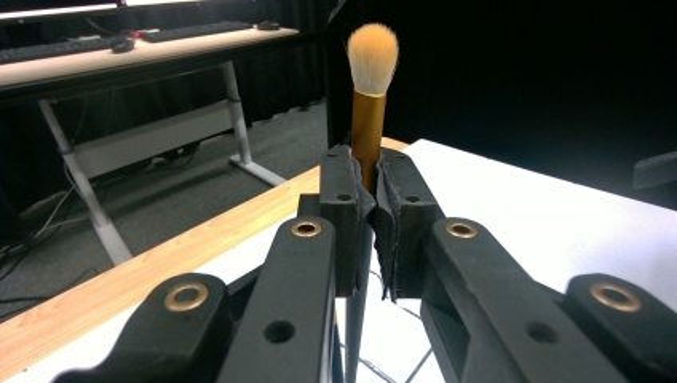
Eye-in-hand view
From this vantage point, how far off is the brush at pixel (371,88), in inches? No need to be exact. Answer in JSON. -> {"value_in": 4}
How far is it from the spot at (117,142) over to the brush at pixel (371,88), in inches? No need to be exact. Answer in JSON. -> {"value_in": 65}
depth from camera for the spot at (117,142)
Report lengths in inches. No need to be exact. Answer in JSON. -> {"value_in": 57}
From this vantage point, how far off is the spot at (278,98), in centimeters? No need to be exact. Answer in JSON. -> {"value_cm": 245}
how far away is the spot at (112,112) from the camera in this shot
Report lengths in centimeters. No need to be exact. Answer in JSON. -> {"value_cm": 162}
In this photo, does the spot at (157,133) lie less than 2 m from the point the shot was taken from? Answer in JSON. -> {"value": true}
